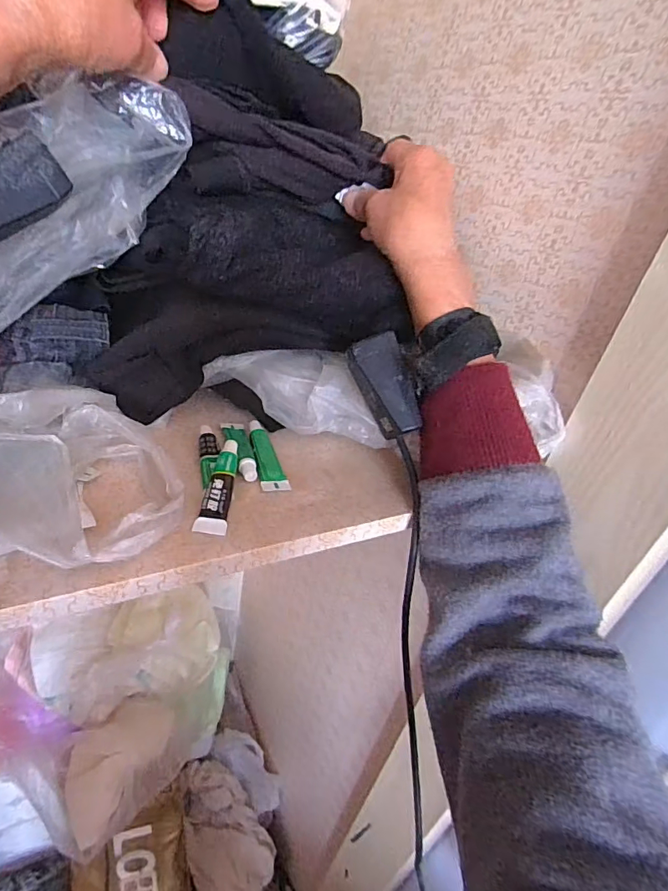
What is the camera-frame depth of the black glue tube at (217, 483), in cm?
29.7
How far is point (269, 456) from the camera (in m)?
0.332
